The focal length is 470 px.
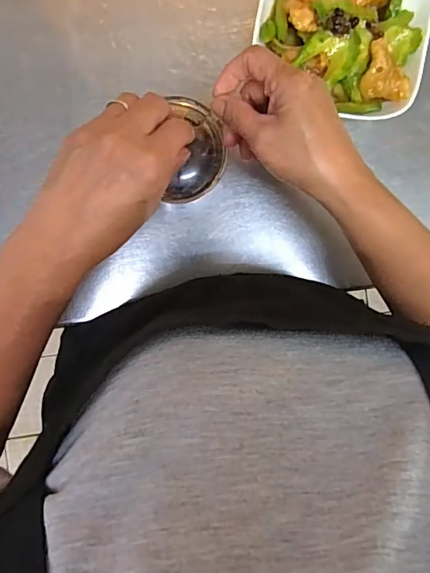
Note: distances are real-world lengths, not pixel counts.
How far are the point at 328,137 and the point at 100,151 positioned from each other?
150 millimetres

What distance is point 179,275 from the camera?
44.4 centimetres

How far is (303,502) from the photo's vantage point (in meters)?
0.18

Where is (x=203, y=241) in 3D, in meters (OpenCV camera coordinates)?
(-0.012, -0.044, 0.439)

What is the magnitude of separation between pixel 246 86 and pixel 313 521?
0.28 metres

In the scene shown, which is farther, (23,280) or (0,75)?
(0,75)

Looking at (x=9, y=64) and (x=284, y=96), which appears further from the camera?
(x=9, y=64)

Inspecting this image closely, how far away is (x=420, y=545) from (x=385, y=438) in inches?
1.42

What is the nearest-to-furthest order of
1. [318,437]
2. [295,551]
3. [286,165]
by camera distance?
[295,551] < [318,437] < [286,165]

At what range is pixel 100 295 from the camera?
0.43 m

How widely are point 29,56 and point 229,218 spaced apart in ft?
0.77

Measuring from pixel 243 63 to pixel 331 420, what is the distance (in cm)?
24.4

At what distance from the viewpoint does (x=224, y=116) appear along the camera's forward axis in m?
0.34

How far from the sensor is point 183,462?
18.8cm

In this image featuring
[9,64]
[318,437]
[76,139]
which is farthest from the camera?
[9,64]

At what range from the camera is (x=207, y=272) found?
448 millimetres

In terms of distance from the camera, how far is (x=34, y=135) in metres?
0.41

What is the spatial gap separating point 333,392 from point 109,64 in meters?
0.35

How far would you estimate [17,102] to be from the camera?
0.41m

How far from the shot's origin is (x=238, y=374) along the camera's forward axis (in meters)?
0.21

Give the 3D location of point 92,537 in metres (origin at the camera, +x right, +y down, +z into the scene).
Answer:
(-0.045, 0.090, 0.177)

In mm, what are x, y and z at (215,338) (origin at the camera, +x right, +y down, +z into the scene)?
(0, 23, 218)

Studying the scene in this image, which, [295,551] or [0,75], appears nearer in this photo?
[295,551]
